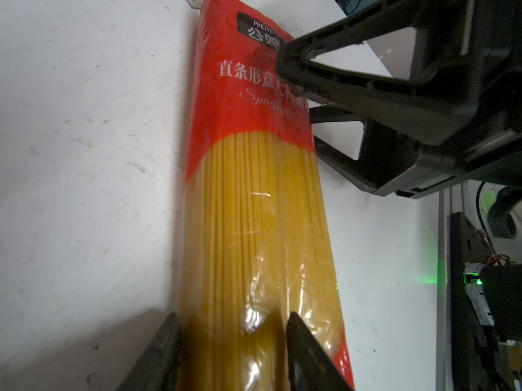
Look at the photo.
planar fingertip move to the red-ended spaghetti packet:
12 mm to the right, 21 mm up
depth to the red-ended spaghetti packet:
91 mm
